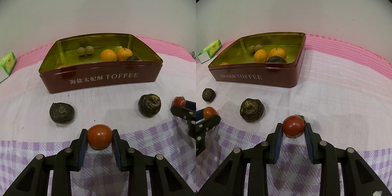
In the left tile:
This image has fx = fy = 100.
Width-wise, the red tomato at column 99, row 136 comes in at 29 millimeters.
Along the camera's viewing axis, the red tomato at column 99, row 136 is 99 millimeters out.
